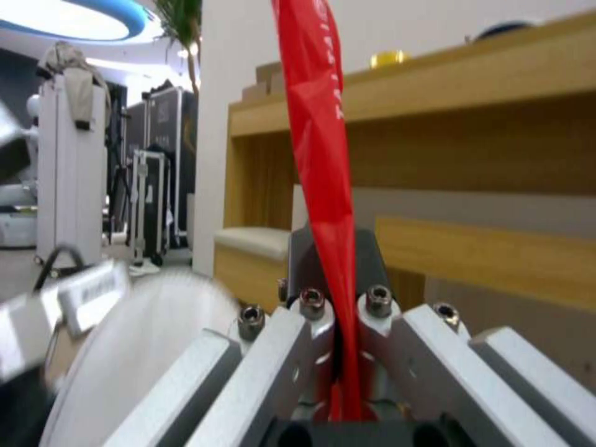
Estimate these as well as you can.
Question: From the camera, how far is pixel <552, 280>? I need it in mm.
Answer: Roughly 554 millimetres

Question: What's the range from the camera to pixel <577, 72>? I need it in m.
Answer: Roughly 0.557 metres

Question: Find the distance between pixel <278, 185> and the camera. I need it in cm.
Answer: Roughly 136.8 centimetres

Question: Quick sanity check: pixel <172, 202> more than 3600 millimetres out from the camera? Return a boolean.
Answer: False

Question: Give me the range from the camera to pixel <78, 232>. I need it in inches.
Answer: Roughly 82.0 inches

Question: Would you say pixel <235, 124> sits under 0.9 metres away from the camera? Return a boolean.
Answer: False

